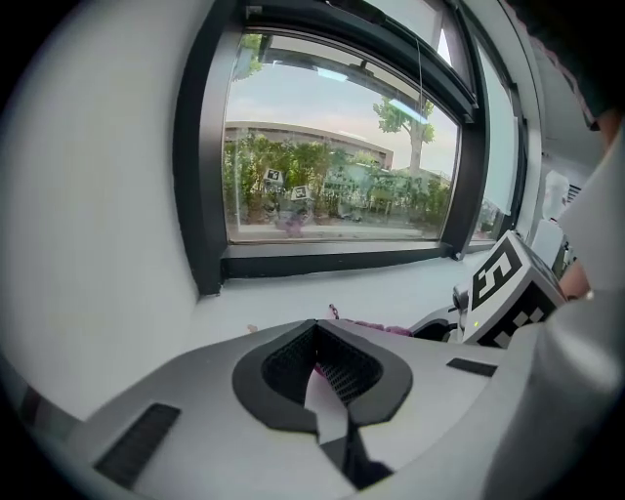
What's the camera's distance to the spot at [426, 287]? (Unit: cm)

33.7

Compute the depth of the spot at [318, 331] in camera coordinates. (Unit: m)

0.095

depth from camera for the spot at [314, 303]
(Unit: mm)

271

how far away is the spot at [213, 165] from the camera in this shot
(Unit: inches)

8.4

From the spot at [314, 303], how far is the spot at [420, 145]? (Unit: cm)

60.6

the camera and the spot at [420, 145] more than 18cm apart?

Yes.

